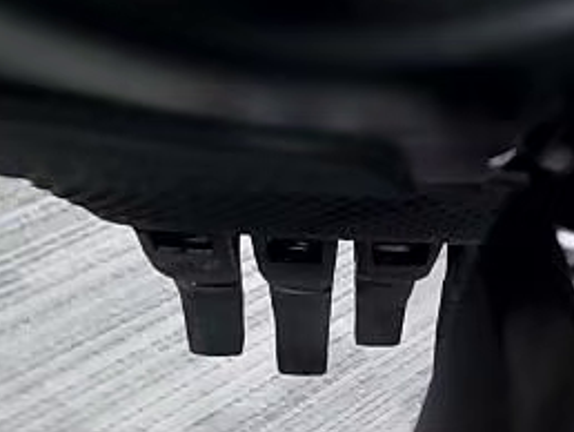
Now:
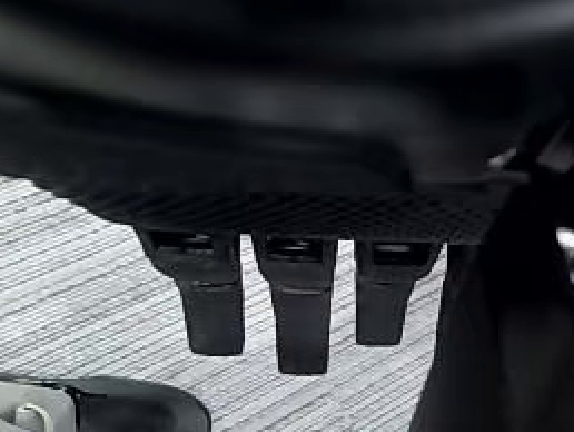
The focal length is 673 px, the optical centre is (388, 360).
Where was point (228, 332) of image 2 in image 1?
on the gripper
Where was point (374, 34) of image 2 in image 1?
on the gripper
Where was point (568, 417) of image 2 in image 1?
on the gripper
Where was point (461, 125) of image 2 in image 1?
on the gripper
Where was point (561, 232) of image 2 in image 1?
on the gripper
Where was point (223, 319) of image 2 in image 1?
on the gripper
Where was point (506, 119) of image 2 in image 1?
on the gripper
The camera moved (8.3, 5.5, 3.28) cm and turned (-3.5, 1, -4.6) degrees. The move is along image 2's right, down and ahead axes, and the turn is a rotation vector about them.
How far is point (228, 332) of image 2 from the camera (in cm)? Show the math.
Same point in image 1: it moves with the camera, so can't triangulate
Depth: about 16.1 cm
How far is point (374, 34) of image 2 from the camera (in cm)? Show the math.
Same point in image 1: it moves with the camera, so can't triangulate
Depth: about 5.1 cm
